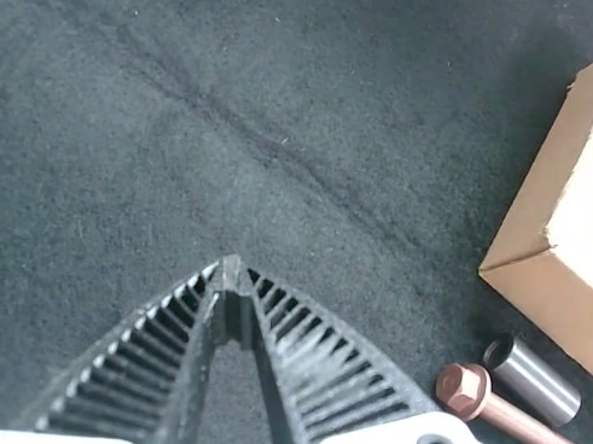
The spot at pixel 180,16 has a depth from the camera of 21.0 centimetres.
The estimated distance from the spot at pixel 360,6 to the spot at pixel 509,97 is 8.6 centimetres.
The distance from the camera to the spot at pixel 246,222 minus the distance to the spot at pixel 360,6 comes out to -6.2 centimetres.
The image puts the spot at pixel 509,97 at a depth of 27.1 centimetres.
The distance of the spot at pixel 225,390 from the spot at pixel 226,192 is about 6.5 centimetres.
